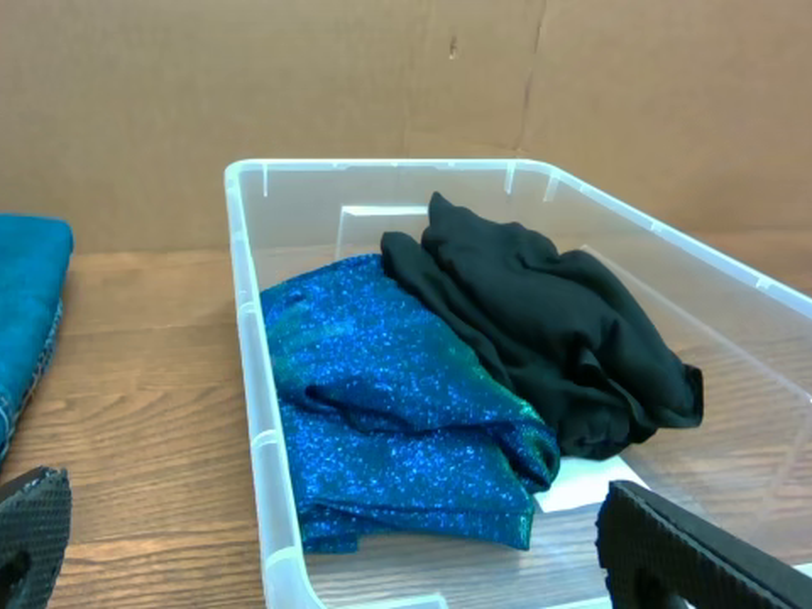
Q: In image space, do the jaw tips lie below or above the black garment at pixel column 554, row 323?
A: Below
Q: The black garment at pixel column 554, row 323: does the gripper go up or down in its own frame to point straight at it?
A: Down
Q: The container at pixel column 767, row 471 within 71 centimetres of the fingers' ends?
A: Yep
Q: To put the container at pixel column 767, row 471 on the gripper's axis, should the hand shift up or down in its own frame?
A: Down
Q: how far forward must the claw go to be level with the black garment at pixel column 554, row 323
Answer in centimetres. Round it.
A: Approximately 21 centimetres
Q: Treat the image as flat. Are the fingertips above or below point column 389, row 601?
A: Above
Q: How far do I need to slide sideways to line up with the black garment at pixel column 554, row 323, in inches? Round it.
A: 5 inches to the right
